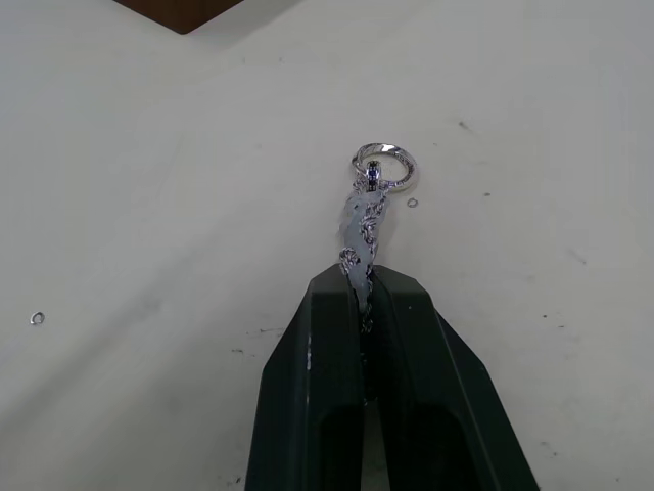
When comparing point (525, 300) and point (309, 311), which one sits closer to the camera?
point (309, 311)

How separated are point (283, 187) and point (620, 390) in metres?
0.091

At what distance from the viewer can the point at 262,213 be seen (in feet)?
0.345

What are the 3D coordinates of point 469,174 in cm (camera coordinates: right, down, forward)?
(4.2, -2.1, 11.4)

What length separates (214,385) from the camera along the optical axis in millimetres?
82

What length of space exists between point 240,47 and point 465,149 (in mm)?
88

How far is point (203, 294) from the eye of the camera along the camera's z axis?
0.305 feet

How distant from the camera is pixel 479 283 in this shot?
9.6cm

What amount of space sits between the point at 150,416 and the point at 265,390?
0.027 metres

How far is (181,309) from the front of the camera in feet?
0.298

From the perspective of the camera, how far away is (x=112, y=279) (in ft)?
0.309

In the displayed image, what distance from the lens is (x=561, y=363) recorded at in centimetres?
8.6

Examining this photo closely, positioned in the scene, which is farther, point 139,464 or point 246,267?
point 246,267

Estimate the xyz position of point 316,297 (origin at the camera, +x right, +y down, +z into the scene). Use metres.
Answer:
(-0.002, 0.010, 0.077)

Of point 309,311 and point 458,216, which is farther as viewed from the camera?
point 458,216

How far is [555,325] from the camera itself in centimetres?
9.1

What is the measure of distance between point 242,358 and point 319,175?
2.13 inches
